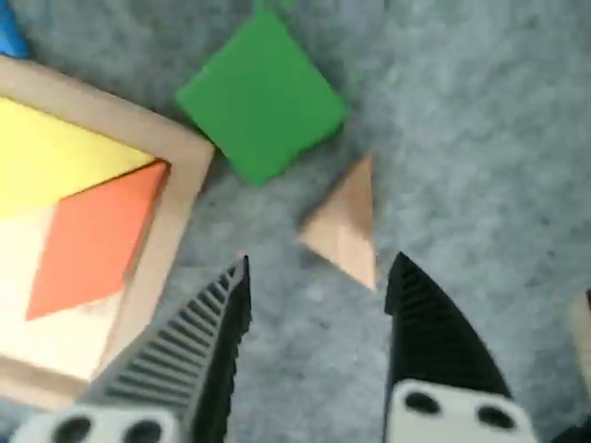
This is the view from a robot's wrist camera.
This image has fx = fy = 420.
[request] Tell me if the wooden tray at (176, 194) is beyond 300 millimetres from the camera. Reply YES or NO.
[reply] NO.
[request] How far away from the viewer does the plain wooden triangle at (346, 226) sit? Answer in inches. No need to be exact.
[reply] 5 inches.
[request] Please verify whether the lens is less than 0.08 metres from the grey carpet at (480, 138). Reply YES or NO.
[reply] NO.
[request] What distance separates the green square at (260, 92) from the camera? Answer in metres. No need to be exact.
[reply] 0.11 metres.
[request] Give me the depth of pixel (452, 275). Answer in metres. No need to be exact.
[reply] 0.15 metres.
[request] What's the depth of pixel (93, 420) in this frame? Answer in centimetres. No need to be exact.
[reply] 7 centimetres.
